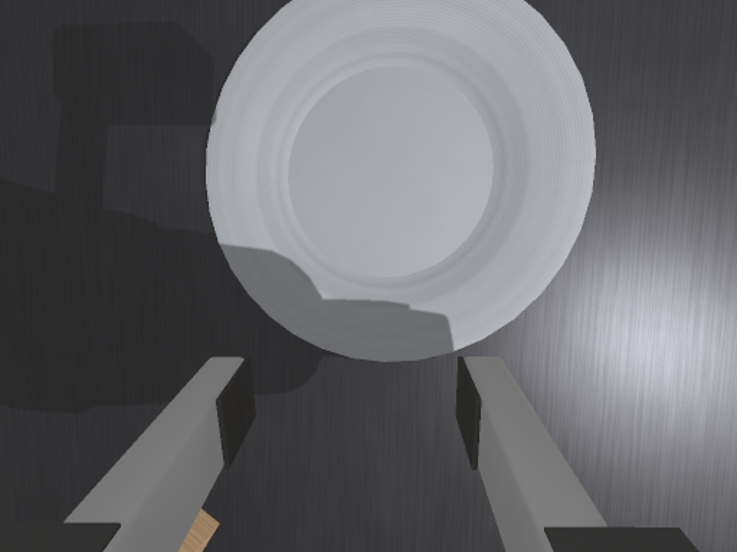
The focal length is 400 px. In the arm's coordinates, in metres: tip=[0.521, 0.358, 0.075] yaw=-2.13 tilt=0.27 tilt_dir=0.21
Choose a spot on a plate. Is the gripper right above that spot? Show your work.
Plate: pixel (400, 170)
Spot straight below the gripper: (376, 357)
Error right in the picture ≈ 0.011 m
Error up in the picture ≈ 0.085 m
Picture right, in the arm's axes = (cos(yaw), sin(yaw)) = (cos(-2.13), sin(-2.13)) = (-0.531, -0.848)
Picture up, in the arm's axes = (-sin(yaw), cos(yaw)) = (0.848, -0.531)
Move = error right × picture right + error up × picture up = 0.011 × (-0.531, -0.848) + 0.085 × (0.848, -0.531) = (0.066, -0.054) m
Target = tip + move = (0.521, 0.358) + (0.066, -0.054) = (0.587, 0.304) m
Length of the move = √(0.066² + (-0.054)²) = 0.085 m
Lined up (within 0.02 m)? 0.085 ≥ 0.02, so no
